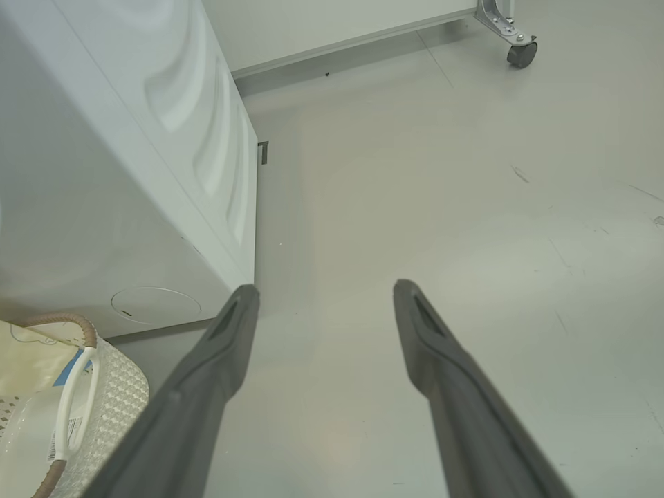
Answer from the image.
The z-distance from the camera to the grey floor at <507, 276> is 0.473 metres.
Along the camera's viewing axis, the washing machine at <93, 172> is 0.272 metres out.
The distance between the lens and the basket at <120, 395> is 0.396 metres.
Weighing the point at <288, 57> against the point at <160, 425> for camera distance, the nearer is the point at <160, 425>.
The depth of the point at <424, 79> exceeds that of the point at <191, 128> by 0.375 metres.
